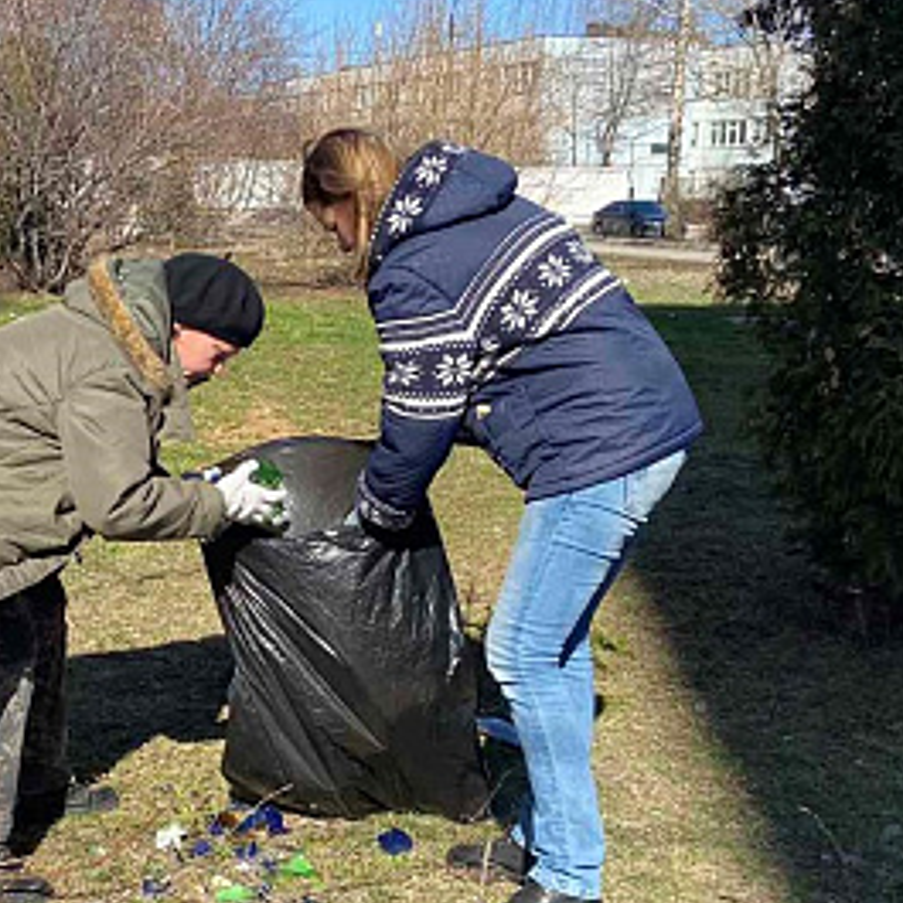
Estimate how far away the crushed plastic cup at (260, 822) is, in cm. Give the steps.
Edge pixels: (241, 822), (287, 829)
Actual span: about 11.4 cm
Span in the image = sqrt((287 - 241)^2 + (829 - 822)^2) = 47 px
Focal length: about 1470 px
Depth = focal length * actual span / span in the image = 1470 * 11.4 / 47 = 356.6 cm
